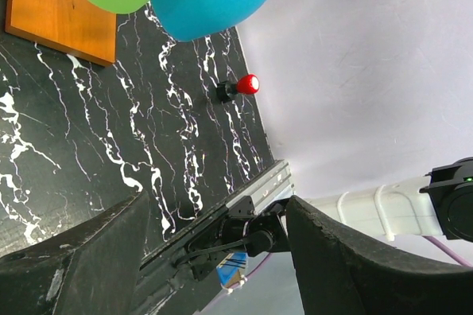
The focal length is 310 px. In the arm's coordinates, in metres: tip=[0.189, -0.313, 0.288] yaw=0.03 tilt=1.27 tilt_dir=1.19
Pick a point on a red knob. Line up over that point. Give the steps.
Red knob: at (246, 85)
Going straight down, the gripper lands at: (8, 211)
Gap right in the image ≈ 0.327 m
Gap up in the image ≈ 0.237 m
Image right, in the arm's axes = (cos(yaw), sin(yaw)) = (cos(0.03), sin(0.03)) = (1.000, 0.030)
Image up, in the arm's axes = (-sin(yaw), cos(yaw)) = (-0.030, 1.000)
Move = gap right * image right + gap up * image up = 0.327 * (1.000, 0.030) + 0.237 * (-0.030, 1.000) = (0.320, 0.247) m
New position = tip + move = (0.189, -0.313) + (0.320, 0.247) = (0.509, -0.066) m
Distance to move = sqrt(0.320^2 + 0.247^2) = 0.404 m
Lined up already (within 0.02 m)? 0.404 >= 0.02, so no
